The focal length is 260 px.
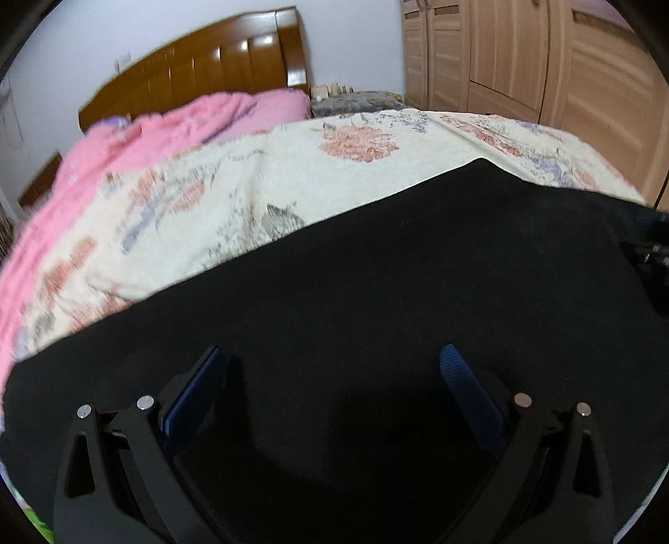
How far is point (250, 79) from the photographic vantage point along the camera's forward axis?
1.07 m

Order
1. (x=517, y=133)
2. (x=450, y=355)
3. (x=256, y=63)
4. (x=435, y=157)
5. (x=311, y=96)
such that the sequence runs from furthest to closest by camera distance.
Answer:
1. (x=311, y=96)
2. (x=256, y=63)
3. (x=517, y=133)
4. (x=435, y=157)
5. (x=450, y=355)

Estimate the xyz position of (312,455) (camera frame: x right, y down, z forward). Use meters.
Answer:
(-0.009, 0.072, 0.086)

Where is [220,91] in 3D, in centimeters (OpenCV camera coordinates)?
(-64.8, -105.9, 108.6)

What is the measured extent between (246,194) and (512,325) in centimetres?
23.3

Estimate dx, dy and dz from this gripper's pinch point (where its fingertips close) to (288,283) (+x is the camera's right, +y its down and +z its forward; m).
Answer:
(-0.023, -0.031, 0.001)

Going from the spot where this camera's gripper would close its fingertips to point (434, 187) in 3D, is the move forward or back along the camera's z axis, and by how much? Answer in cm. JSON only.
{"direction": "forward", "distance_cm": 2.3}

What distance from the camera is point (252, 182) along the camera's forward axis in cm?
23.7

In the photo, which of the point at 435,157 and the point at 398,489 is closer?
the point at 398,489

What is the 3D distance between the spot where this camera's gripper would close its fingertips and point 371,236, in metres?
0.06

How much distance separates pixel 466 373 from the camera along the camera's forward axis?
8.0 centimetres

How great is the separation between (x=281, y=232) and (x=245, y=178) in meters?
0.11

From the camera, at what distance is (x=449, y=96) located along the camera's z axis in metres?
0.83

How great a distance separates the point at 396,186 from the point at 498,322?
144mm

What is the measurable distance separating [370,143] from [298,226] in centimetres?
15.3

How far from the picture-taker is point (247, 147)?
29.9 centimetres

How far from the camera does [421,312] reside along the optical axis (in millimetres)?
115

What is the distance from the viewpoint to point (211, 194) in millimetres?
238

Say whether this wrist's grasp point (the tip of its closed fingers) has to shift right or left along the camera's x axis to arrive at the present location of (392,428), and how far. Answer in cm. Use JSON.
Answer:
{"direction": "right", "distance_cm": 2.4}

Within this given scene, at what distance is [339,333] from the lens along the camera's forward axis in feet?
0.38

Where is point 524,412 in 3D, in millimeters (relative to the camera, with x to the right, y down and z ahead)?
(57, 40, 53)

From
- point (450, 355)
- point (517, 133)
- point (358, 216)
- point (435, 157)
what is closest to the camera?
point (450, 355)

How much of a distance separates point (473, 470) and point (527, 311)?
82 mm

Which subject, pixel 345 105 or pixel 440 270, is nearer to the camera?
pixel 440 270

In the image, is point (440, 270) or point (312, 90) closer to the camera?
point (440, 270)

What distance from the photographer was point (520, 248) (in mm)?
127

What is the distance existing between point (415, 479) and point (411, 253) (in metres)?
0.11
